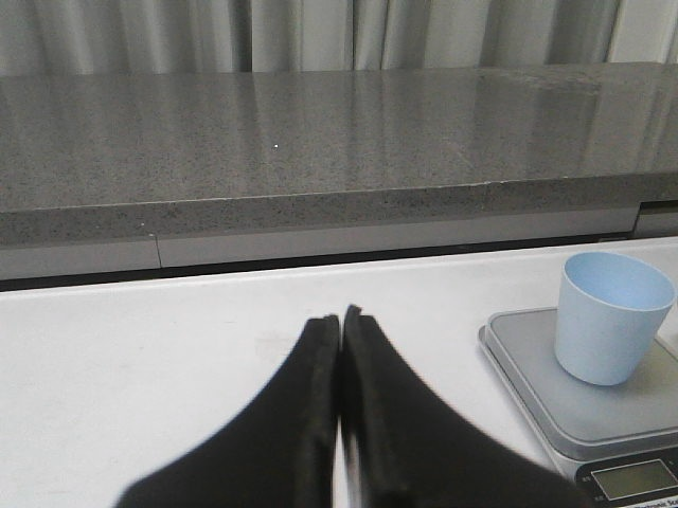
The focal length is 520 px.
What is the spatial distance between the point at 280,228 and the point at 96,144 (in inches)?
11.77

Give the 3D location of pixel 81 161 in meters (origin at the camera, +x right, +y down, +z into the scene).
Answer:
(-0.316, -0.085, 0.640)

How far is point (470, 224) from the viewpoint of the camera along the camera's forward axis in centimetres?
62.9

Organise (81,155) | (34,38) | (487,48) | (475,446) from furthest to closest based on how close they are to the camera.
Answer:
(487,48) → (34,38) → (81,155) → (475,446)

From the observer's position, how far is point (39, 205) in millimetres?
533

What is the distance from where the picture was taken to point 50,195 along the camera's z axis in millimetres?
556

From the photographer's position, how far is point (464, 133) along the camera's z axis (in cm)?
74.5

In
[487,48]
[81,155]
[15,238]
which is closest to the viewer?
[15,238]

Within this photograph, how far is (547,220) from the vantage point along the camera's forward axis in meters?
0.648

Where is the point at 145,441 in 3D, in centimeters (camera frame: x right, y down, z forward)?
(-14.7, 16.0, 39.7)

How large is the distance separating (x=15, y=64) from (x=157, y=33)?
0.278m

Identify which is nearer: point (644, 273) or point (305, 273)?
point (644, 273)

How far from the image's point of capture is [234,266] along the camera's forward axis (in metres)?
0.602

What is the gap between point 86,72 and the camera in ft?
3.411

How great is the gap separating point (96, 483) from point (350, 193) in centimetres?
34.8

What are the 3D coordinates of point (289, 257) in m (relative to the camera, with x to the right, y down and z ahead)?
(-0.059, 0.032, 0.608)

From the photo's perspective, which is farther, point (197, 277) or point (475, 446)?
point (197, 277)

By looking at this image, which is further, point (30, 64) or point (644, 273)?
point (30, 64)

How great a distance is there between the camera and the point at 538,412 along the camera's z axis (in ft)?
1.265

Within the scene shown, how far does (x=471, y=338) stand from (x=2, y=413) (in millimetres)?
409

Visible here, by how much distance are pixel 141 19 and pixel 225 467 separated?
111.9 centimetres

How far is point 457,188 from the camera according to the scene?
0.586 m

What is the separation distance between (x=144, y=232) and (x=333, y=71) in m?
0.681
